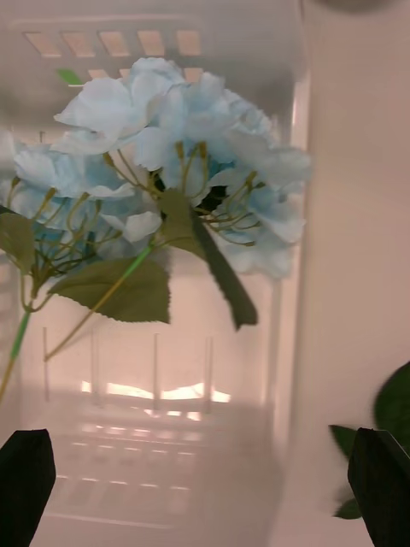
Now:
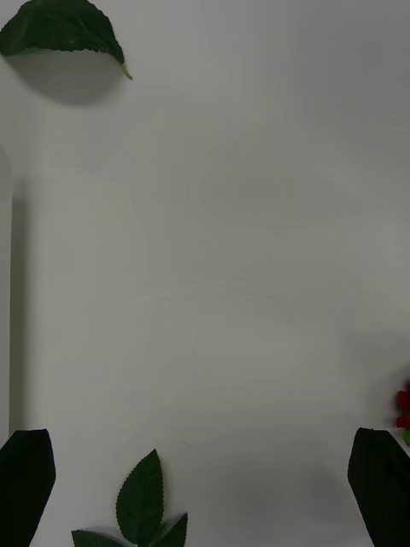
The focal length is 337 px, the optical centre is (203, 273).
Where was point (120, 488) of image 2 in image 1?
[378, 391]
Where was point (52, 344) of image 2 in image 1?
[322, 255]
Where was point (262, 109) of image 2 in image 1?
out of view
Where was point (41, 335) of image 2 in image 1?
[313, 245]
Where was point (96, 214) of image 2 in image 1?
[371, 127]
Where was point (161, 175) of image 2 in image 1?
out of view
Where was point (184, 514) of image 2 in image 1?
out of view
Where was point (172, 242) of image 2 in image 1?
out of view
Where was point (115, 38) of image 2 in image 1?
out of view
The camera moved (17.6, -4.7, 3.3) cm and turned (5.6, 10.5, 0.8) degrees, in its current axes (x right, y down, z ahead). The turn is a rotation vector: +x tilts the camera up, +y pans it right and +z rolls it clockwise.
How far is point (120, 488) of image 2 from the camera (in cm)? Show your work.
In image 1: (378, 391)
Lens distortion: small
Corrected for the turn = (378, 391) rotated by (-5.6, -10.5, -0.8) degrees = (312, 417)
Disparity in x = 312 − 120 = 192 px
Pixels from centre = 312 − 203 = 109 px
Depth = (focal length × move right − pixels from centre × move ahead) / disparity = (337 × 17.6 − 109 × 3.3) / 192 = (5931.2 − 359.7) / 192 = 5571.5 / 192 = 29.0 cm
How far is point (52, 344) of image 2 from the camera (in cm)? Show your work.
In image 1: (322, 255)
Lens distortion: small
Corrected for the turn = (322, 255) rotated by (-5.6, -10.5, -0.8) degrees = (256, 287)
Disparity in x = 256 − 52 = 204 px
Pixels from centre = 256 − 203 = 53 px
Depth = (focal length × move right − pixels from centre × move ahead) / disparity = (337 × 17.6 − 53 × 3.3) / 204 = (5931.2 − 174.9) / 204 = 5756.3 / 204 = 28.2 cm
